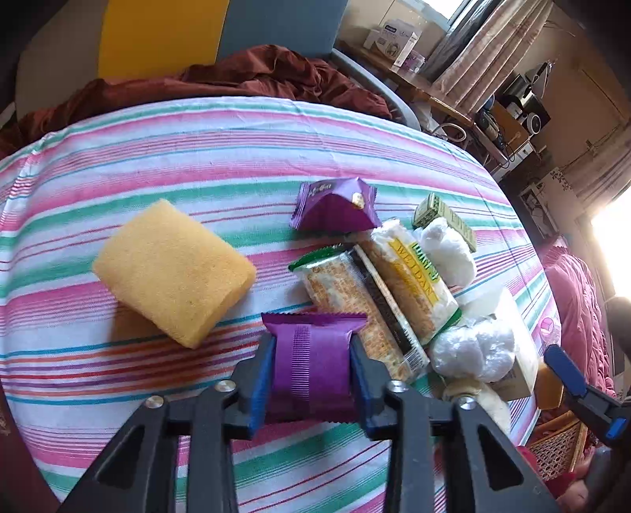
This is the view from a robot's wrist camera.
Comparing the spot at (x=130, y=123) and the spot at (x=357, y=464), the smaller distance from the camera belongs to the spot at (x=357, y=464).
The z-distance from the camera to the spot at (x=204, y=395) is 7 cm.
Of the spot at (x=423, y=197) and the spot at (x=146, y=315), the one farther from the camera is the spot at (x=423, y=197).
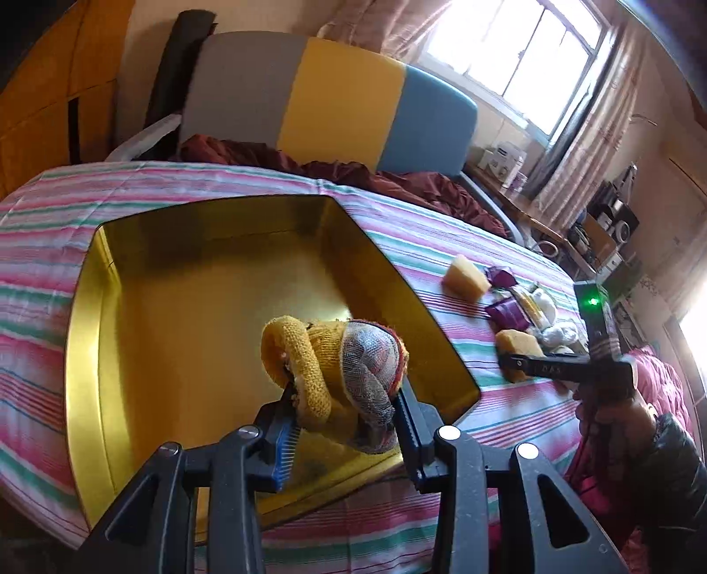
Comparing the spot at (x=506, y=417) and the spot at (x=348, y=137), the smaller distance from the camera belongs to the spot at (x=506, y=417).
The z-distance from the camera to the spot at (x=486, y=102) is 100 cm.
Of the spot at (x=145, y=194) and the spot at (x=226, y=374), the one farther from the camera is the spot at (x=145, y=194).
